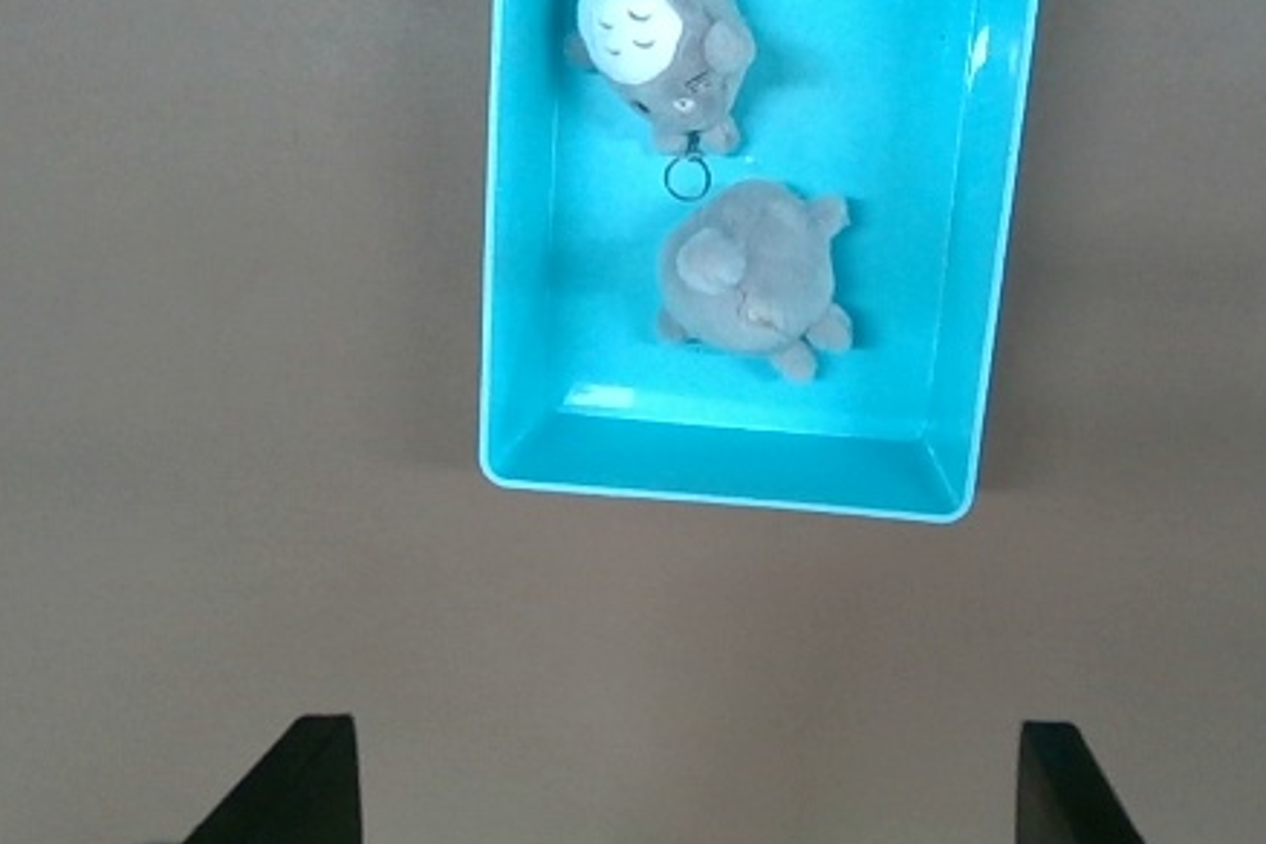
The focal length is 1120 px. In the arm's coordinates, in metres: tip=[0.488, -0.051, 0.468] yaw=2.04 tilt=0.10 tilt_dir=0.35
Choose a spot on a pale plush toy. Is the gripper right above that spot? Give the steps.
Pale plush toy: at (744, 270)
Spot straight below the gripper: (747, 335)
Error right in the image ≈ -0.001 m
Error up in the image ≈ 0.034 m
Image right, in the arm's axes = (cos(yaw), sin(yaw)) = (cos(2.04), sin(2.04)) = (-0.452, 0.892)
Image up, in the arm's axes = (-sin(yaw), cos(yaw)) = (-0.892, -0.452)
Move = error right · image right + error up · image up = -0.001 · (-0.452, 0.892) + 0.034 · (-0.892, -0.452) = (-0.030, -0.016) m
New position = tip + move = (0.488, -0.051) + (-0.030, -0.016) = (0.458, -0.067) m
Length of the move = √((-0.030)² + (-0.016)²) = 0.034 m
Lined up (within 0.02 m)? 0.034 ≥ 0.02, so no
